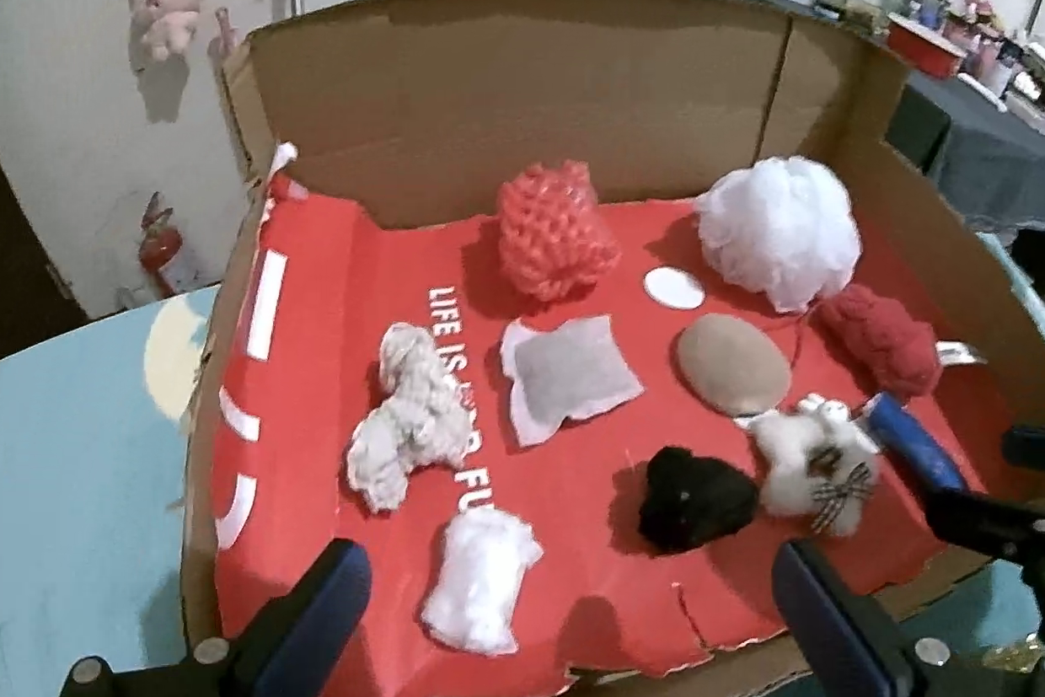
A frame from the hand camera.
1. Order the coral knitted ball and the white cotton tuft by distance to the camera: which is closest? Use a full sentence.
Of the white cotton tuft and the coral knitted ball, the one nearer the lens is the white cotton tuft.
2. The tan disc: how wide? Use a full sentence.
To fit around the tan disc, the fingers should spread 5.3 centimeters.
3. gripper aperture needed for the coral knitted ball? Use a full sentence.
The real-world width of the coral knitted ball is close to 4.9 centimeters.
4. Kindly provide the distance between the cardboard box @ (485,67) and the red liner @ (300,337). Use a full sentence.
Between the cardboard box and the red liner, the distance is 15.4 centimeters.
